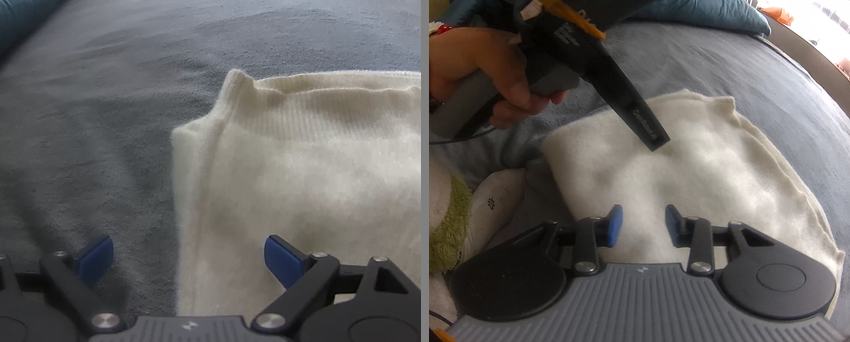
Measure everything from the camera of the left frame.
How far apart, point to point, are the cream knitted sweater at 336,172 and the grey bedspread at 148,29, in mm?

~347 mm

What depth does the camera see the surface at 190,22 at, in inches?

~15.2 in

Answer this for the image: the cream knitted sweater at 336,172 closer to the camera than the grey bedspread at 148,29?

Yes

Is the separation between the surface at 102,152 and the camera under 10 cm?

No

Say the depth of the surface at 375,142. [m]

~0.204 m

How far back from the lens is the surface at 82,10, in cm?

~48.7 cm

